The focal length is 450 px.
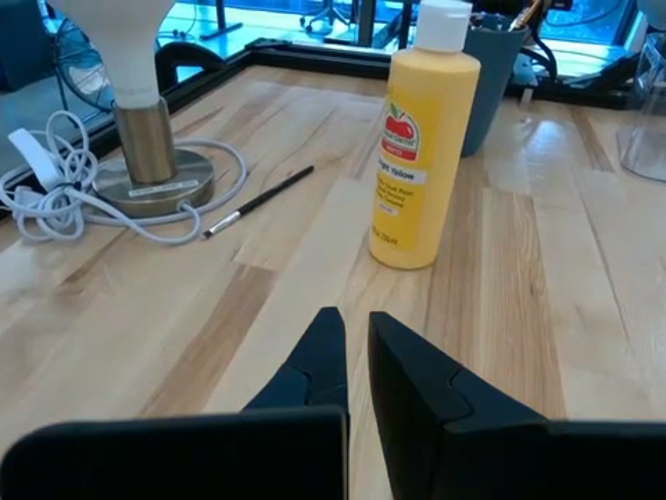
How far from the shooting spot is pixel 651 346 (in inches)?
10.57

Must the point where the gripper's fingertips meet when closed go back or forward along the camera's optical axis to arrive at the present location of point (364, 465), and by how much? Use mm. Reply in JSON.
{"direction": "forward", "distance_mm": 92}

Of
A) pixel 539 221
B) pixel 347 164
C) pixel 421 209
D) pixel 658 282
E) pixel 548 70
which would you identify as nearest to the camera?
pixel 421 209

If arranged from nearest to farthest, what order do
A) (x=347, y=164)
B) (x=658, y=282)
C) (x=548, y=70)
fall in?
(x=658, y=282) → (x=347, y=164) → (x=548, y=70)

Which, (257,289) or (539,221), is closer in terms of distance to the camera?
(257,289)

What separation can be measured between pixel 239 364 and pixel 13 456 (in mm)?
214

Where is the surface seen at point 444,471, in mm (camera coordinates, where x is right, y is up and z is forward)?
(14, -28, 57)

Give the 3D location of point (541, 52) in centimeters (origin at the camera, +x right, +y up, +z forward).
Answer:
(28.9, 27.3, 62.3)

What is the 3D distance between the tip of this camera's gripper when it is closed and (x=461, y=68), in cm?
18.0

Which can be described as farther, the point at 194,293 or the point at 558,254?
the point at 558,254

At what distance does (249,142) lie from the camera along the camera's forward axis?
1.553 ft

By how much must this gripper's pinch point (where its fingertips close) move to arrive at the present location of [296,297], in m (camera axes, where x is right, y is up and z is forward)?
(-0.032, -0.011, 0.179)

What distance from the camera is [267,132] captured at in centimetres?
49.6

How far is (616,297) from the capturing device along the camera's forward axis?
0.990 ft

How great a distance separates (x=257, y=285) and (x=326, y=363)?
0.225 meters

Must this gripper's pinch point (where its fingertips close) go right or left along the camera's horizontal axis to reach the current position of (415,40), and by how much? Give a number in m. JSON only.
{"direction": "right", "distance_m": 0.035}

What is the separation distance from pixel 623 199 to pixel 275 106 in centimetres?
39.3

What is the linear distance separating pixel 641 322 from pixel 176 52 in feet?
2.011

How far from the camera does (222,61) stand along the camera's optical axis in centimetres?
62.4

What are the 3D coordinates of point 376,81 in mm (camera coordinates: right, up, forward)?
(64, 249, 667)

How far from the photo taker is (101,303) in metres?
0.275

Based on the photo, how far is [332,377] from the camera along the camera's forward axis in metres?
0.071

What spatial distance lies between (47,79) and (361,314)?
388.3 cm

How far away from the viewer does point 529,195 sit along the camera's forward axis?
0.410m

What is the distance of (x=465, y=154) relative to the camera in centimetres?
46.8

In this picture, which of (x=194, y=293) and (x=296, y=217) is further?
(x=296, y=217)

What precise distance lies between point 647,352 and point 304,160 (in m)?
0.318
